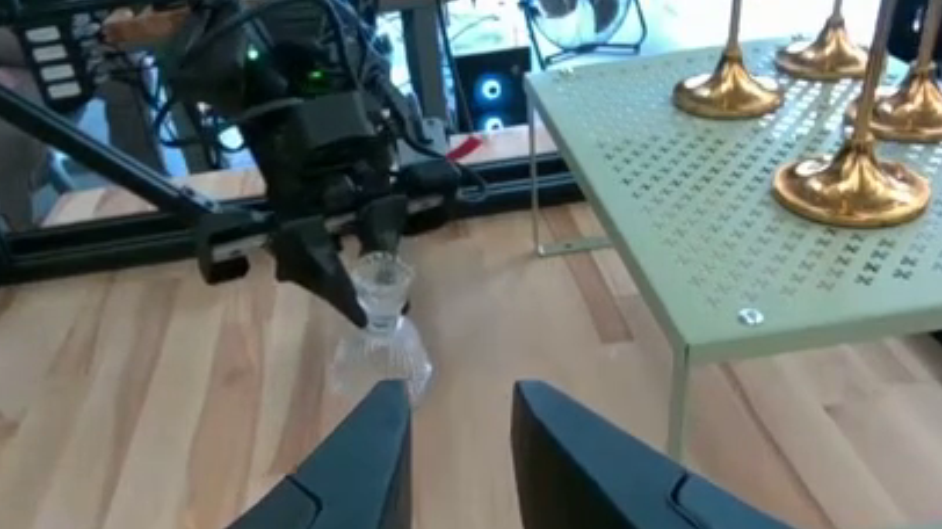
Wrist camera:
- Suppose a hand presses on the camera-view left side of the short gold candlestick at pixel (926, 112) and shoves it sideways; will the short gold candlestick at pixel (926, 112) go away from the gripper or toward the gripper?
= away from the gripper
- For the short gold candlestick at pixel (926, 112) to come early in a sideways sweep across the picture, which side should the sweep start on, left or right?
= right
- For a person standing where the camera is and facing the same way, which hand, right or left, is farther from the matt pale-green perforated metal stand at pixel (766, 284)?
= left
